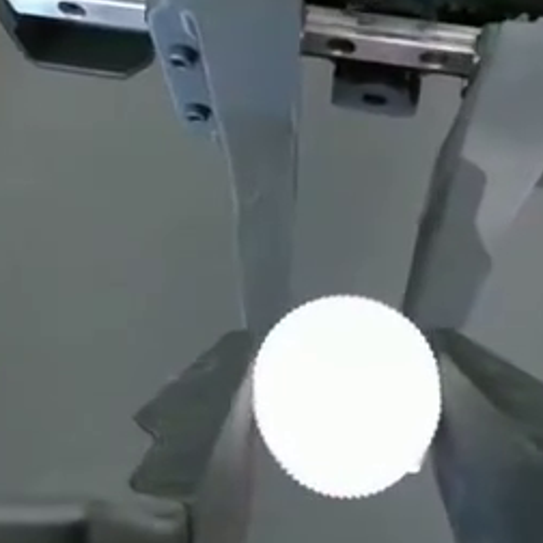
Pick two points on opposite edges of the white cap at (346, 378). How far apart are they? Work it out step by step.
Physical span ≈ 2.7 cm
Endpoints: (346, 296), (346, 498)
Apparent span = 498 - 296 = 202 px
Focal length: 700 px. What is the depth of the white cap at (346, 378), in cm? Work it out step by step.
Depth = focal length × physical span / apparent span = 700 × 2.7 / 202 = 9.4 cm
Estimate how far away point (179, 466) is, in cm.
6.4
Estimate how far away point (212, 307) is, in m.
0.394
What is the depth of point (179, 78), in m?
0.150
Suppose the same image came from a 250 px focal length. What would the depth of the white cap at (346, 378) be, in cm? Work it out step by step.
Depth = focal length × physical span / apparent span = 250 × 2.7 / 202 = 3.3 cm
